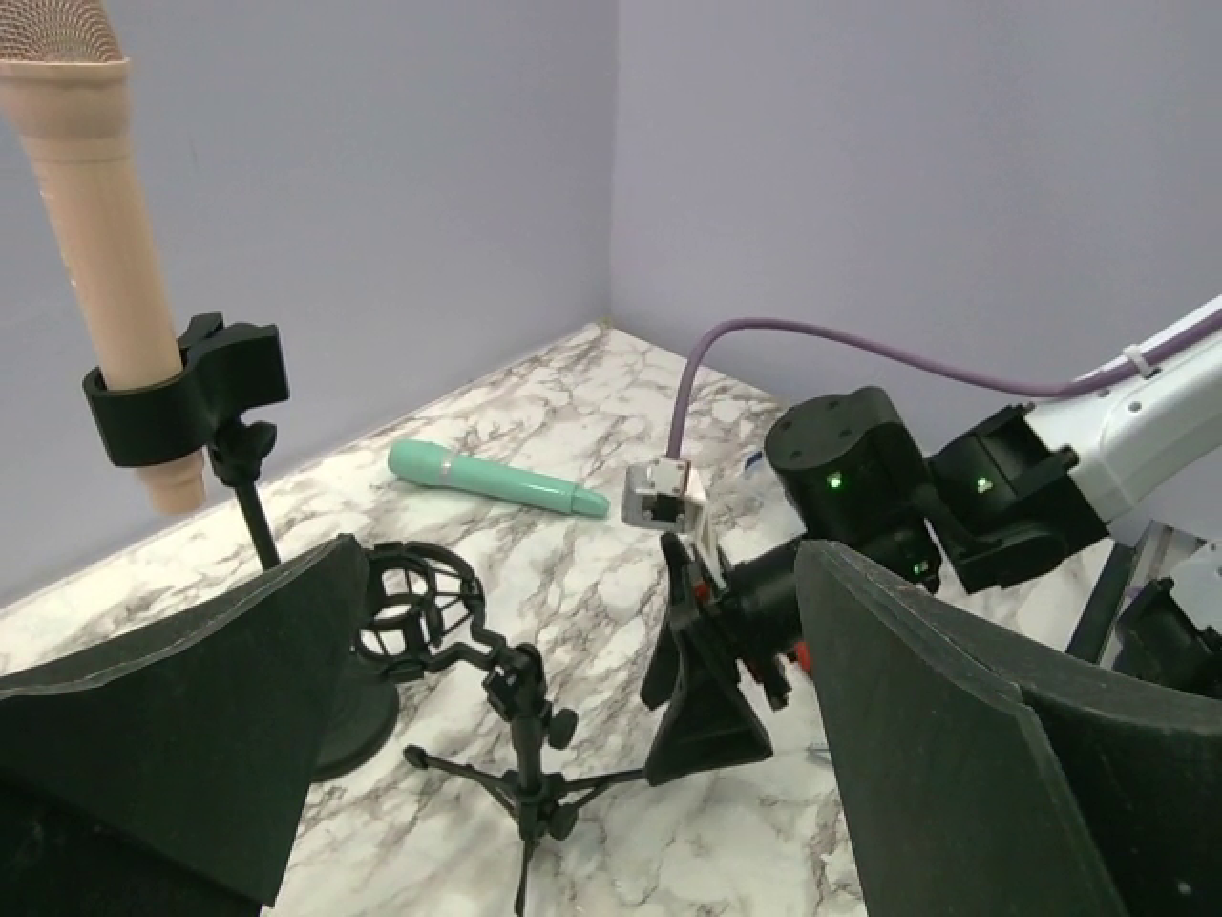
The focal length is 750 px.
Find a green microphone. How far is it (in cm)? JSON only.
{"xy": [422, 463], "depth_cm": 76.8}
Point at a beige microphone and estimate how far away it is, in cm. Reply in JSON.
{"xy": [65, 100], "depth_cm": 27.3}
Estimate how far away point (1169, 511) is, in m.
0.762
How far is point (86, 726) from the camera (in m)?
0.071
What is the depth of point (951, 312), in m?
0.807
